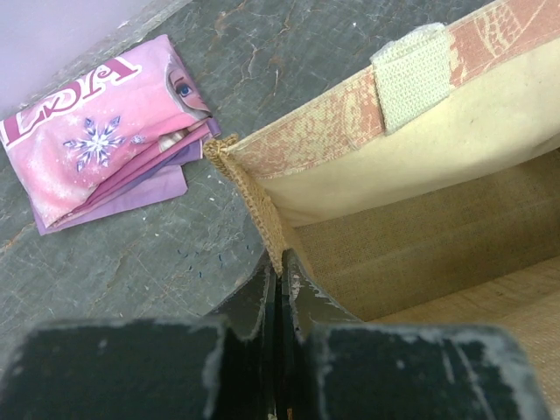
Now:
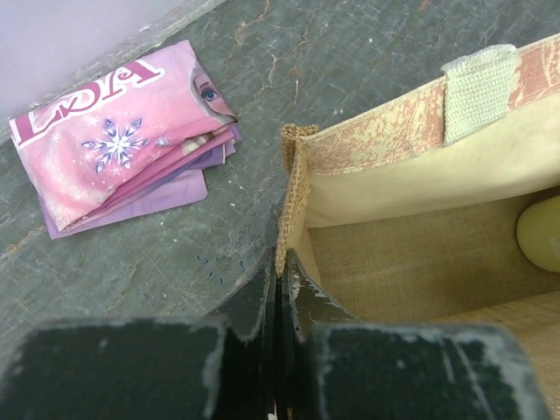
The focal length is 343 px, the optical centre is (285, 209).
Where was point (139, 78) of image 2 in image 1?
[117, 75]
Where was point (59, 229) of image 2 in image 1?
[46, 226]
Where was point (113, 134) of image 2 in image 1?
[93, 133]
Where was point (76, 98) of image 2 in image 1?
[59, 98]
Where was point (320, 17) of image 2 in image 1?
[302, 2]
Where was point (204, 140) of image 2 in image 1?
[179, 136]
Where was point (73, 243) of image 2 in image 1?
[62, 238]
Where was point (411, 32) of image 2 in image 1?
[398, 13]
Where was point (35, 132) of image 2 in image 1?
[21, 133]
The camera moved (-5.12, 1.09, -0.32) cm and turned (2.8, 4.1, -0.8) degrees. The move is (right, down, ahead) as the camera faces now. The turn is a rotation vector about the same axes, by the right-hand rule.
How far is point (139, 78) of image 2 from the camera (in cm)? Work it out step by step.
Match in image 1: (117, 75)
Lens distortion: small
Corrected for the turn = (117, 75) rotated by (-2.8, -4.1, 0.8) degrees = (91, 87)
Parallax in x = 91 - 139 = -48 px
Pixels from centre = 91 - 285 = -194 px
Depth = (focal length * move right - pixels from centre * move ahead) / parallax = (343 * (-5.12) - (-194) * (-0.32)) / (-48) = (-1756.16 - 62.08) / (-48) = -1818.24 / (-48) = 37.9 cm
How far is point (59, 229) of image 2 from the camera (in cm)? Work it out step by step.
Match in image 1: (46, 226)
Lens distortion: small
Corrected for the turn = (46, 226) rotated by (-2.8, -4.1, 0.8) degrees = (6, 241)
Parallax in x = 6 - 59 = -53 px
Pixels from centre = 6 - 285 = -279 px
Depth = (focal length * move right - pixels from centre * move ahead) / parallax = (343 * (-5.12) - (-279) * (-0.32)) / (-53) = (-1756.16 - 89.28) / (-53) = -1845.44 / (-53) = 34.8 cm
